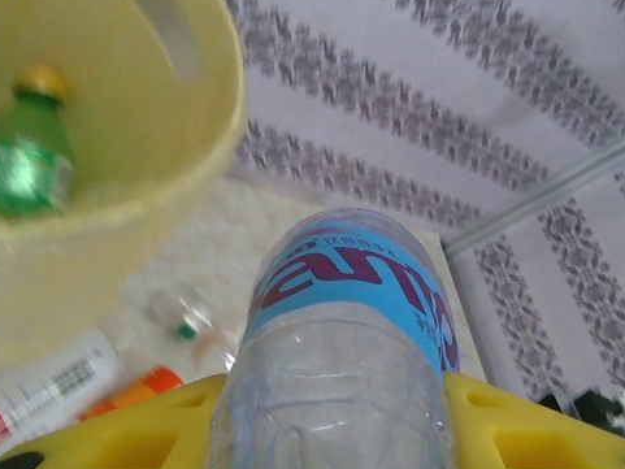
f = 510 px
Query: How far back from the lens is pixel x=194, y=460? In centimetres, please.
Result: The depth is 6.5 centimeters.
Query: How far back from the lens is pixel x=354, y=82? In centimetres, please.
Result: The depth is 55.3 centimeters.
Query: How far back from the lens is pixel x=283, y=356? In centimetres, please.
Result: The depth is 7.9 centimeters.
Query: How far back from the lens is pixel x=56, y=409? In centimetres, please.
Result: The depth is 35.6 centimeters.
